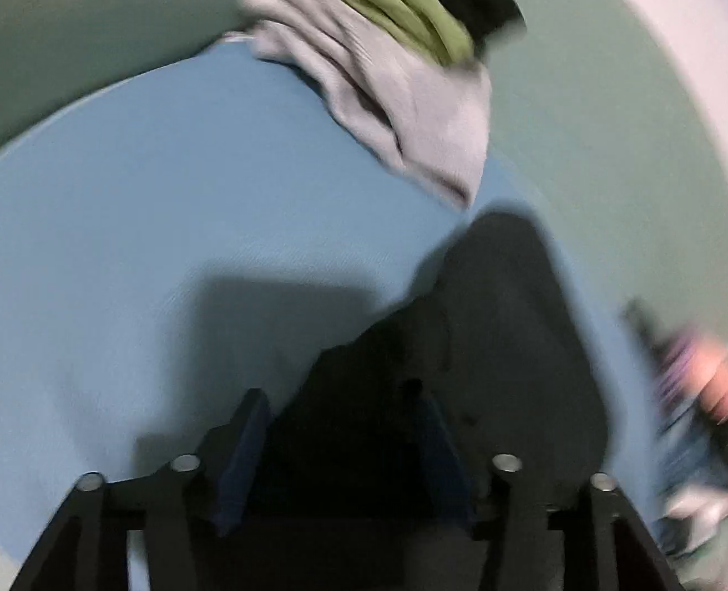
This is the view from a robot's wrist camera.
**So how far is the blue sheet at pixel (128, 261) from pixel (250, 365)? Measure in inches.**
3.0

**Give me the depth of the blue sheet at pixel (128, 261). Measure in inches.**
5.1

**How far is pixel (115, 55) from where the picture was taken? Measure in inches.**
5.4

